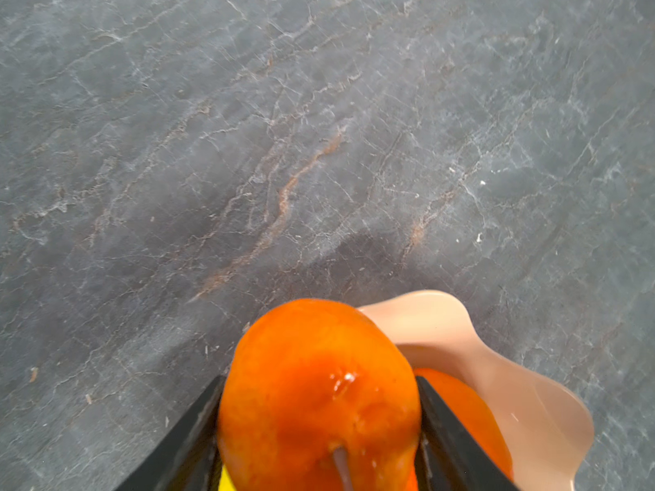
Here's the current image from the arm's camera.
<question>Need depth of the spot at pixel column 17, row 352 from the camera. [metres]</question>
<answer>0.178</answer>
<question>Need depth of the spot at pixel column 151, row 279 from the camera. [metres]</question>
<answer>0.196</answer>
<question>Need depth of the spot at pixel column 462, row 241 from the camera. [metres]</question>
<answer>0.239</answer>
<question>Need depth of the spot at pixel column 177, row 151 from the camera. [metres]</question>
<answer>0.212</answer>
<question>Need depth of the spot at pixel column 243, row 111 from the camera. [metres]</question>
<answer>0.225</answer>
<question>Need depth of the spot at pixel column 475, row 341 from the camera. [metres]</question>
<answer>0.175</answer>
